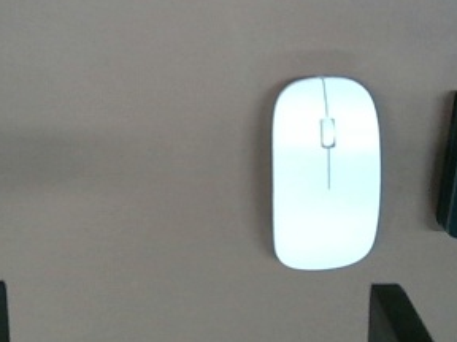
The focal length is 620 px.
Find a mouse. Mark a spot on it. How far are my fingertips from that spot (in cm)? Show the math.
Where the fingertips would meet: pixel (188, 318), depth: about 16.4 cm
Mouse: pixel (326, 133), depth: about 31.6 cm
Forward = object depth - fingertip depth = 31.6 - 16.4 = 15.2 cm
Right of the fingertips: about 6.1 cm
Down from the fingertips: about -3.8 cm
Total distance = sqrt(forward^2 + right^2 + down^2) = sqrt(15.2^2 + 6.1^2 + (-3.8)^2) = 16.8 cm
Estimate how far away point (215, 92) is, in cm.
33.0
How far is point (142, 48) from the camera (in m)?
0.322
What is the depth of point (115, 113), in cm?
32.9
